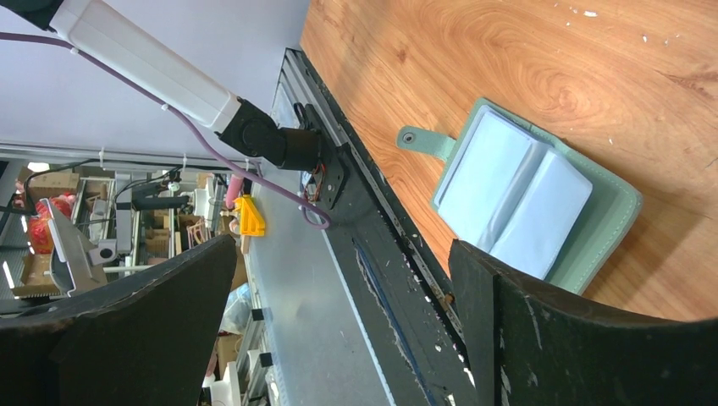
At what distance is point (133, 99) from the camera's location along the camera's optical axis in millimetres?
708

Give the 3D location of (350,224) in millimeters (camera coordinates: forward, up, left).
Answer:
(473, -30, 7)

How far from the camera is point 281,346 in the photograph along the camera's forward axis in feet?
2.35

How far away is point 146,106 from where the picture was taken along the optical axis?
2.386 ft

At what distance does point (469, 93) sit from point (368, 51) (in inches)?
7.68

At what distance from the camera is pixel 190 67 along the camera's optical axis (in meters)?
0.43

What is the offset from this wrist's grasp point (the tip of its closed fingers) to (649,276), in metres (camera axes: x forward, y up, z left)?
(0.036, -0.021, -0.158)

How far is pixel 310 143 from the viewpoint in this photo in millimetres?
533

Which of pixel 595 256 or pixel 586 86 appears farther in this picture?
pixel 586 86

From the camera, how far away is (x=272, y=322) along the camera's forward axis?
0.78 metres

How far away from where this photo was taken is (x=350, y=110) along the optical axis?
490mm

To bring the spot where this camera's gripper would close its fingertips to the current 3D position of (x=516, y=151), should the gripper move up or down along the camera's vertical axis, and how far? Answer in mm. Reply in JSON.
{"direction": "up", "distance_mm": 51}

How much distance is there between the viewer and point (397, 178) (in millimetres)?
387

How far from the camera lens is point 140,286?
91 millimetres

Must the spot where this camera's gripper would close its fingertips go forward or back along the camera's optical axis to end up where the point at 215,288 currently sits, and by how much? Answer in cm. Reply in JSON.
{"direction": "back", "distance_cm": 2.2}

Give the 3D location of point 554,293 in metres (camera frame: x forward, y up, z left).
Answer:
(0.087, -0.022, -0.048)

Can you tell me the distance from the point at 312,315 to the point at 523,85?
0.46 meters

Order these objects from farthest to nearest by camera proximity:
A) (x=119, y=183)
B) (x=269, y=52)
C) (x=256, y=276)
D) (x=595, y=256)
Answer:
1. (x=256, y=276)
2. (x=119, y=183)
3. (x=269, y=52)
4. (x=595, y=256)

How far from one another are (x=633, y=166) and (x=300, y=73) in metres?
0.59

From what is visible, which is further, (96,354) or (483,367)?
(483,367)

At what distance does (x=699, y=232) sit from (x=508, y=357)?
14.8 cm

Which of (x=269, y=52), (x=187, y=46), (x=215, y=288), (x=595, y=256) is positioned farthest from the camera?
(x=269, y=52)

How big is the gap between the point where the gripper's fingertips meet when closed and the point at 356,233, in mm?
311

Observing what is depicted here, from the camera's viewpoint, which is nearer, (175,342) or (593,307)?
(593,307)

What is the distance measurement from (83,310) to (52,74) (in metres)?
0.78

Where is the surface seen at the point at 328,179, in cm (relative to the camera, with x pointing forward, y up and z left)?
(52.6, 3.1, 3.8)

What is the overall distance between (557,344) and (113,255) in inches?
38.41
